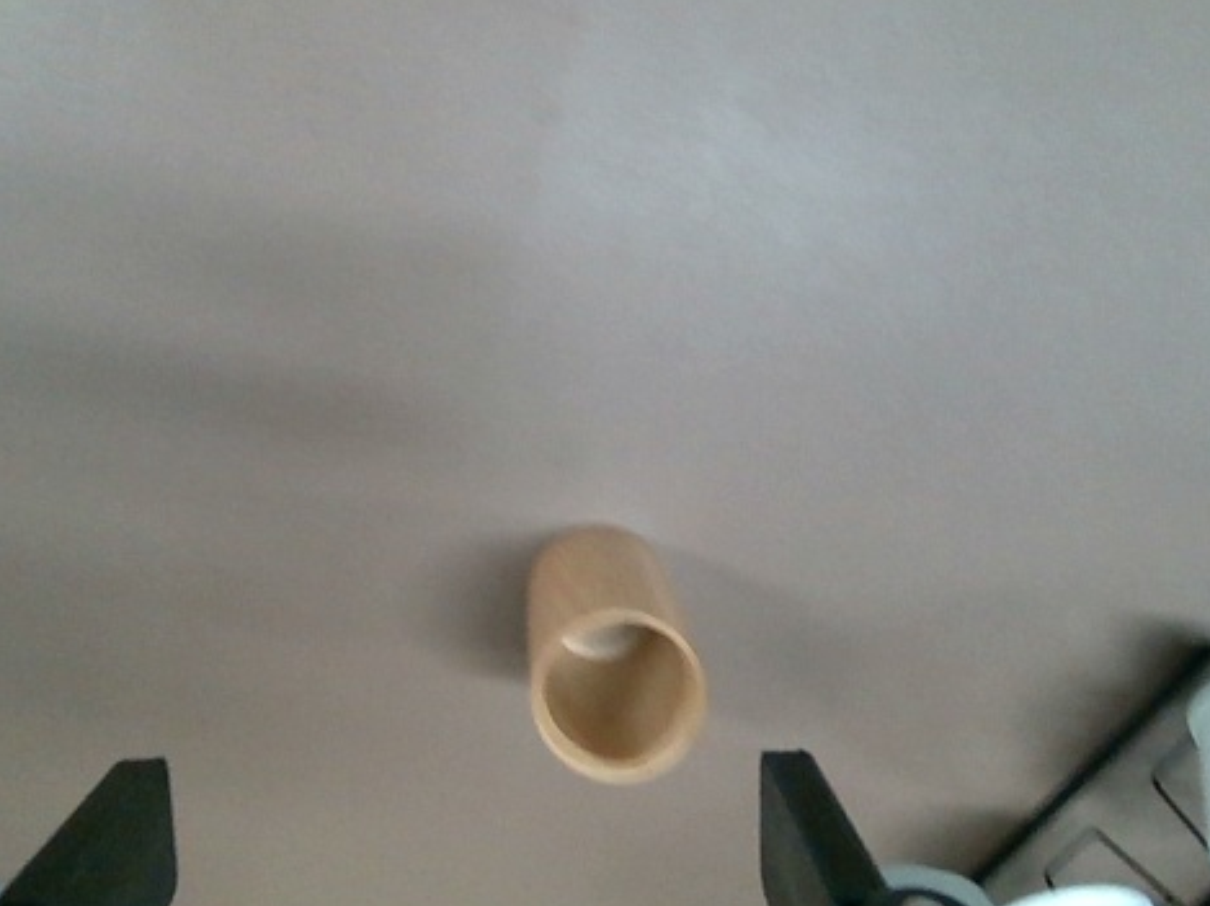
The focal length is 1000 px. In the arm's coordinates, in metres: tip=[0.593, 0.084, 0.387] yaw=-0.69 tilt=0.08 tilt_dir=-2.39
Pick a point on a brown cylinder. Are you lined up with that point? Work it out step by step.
Brown cylinder: at (615, 662)
Spot straight below the gripper: (517, 376)
Error right in the picture ≈ 0.051 m
Error up in the picture ≈ -0.153 m
Picture right, in the arm's axes = (cos(yaw), sin(yaw)) = (cos(-0.69), sin(-0.69)) = (0.771, -0.637)
Picture up, in the arm's axes = (-sin(yaw), cos(yaw)) = (0.637, 0.771)
Move = error right × picture right + error up × picture up = 0.051 × (0.771, -0.637) + (-0.153) × (0.637, 0.771) = (-0.058, -0.150) m
Goal = tip + move = (0.593, 0.084) + (-0.058, -0.150) = (0.535, -0.066) m
Distance to move = √((-0.058)² + (-0.150)²) = 0.161 m
Lined up (within 0.02 m)? 0.161 ≥ 0.02, so no
